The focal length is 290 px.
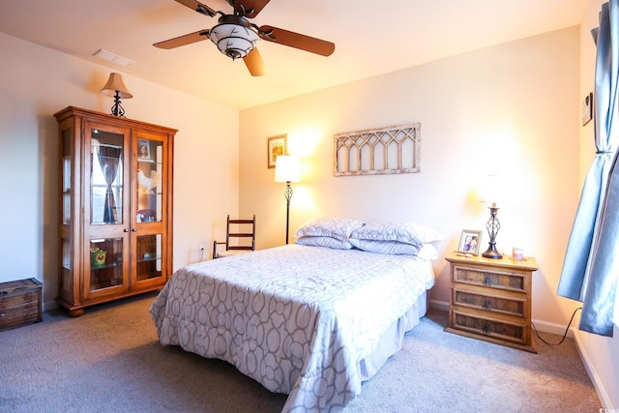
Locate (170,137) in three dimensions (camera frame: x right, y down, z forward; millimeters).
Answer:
(-1642, -812, 3418)

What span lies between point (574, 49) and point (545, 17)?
39 centimetres

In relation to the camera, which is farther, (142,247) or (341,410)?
(142,247)

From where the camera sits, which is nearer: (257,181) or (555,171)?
(555,171)

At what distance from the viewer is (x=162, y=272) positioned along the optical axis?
3.37 metres

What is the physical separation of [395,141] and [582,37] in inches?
64.9

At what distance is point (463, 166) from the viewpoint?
112 inches

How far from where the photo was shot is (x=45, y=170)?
2.86 m

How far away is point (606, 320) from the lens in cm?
127

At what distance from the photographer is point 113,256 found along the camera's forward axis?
3010 millimetres

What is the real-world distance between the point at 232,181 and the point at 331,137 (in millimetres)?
1823

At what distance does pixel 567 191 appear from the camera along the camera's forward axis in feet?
7.91

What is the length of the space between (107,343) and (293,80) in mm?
3198

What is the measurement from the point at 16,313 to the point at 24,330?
0.53ft

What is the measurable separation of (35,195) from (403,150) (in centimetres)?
374

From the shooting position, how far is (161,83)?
144 inches

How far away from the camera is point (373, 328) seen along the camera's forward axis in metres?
1.67

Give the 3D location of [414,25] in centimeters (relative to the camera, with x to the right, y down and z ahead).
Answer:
(87, -150, 240)

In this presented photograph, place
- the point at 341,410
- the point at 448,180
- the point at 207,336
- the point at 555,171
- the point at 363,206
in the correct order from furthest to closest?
the point at 363,206, the point at 448,180, the point at 555,171, the point at 207,336, the point at 341,410

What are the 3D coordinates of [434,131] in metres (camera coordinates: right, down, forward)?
(1.30, -0.78, 2.99)

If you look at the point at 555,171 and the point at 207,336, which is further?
the point at 555,171

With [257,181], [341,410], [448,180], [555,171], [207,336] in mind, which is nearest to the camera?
[341,410]

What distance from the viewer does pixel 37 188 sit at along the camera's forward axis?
2.81m
